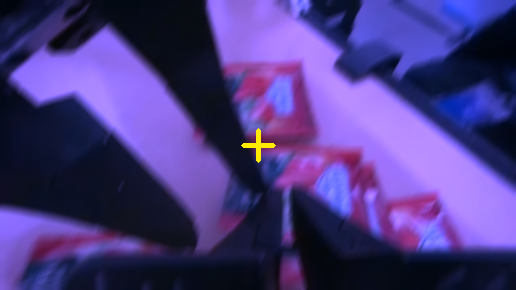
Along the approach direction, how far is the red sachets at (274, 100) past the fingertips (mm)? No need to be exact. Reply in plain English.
Depth-wise, along the approach, the red sachets at (274, 100) lies in front of the fingers by 83 mm.

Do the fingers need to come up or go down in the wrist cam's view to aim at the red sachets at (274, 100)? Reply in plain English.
Judging by the wrist camera, the tool tip reaches alignment with the red sachets at (274, 100) by moving up.

